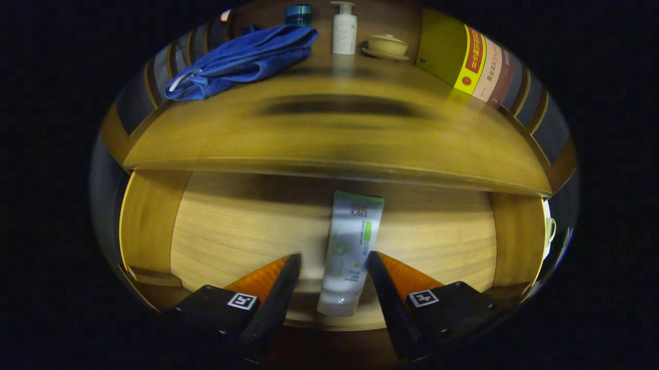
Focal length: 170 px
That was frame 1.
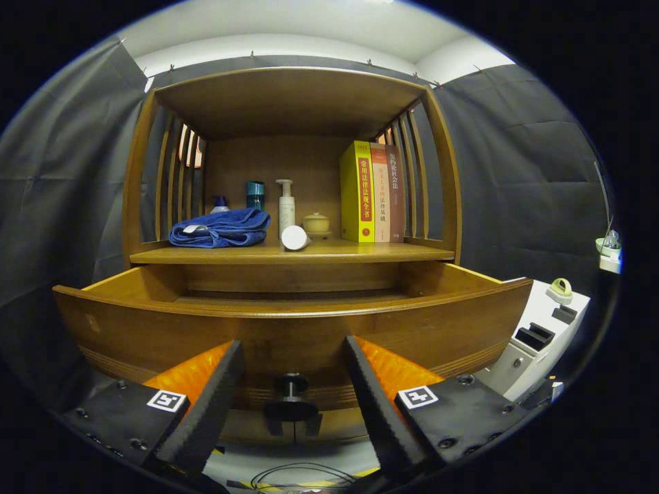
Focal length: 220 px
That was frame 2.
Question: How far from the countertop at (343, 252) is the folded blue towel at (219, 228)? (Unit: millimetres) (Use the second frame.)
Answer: About 254 millimeters.

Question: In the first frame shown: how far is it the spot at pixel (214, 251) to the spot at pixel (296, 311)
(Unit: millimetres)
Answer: About 119 millimeters.

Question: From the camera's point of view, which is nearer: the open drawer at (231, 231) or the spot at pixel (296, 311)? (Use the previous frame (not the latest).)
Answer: The spot at pixel (296, 311).

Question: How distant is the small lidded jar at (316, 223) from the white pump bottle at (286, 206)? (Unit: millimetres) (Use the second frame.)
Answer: About 119 millimeters.

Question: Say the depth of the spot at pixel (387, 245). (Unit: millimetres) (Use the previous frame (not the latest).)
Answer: About 148 millimeters.

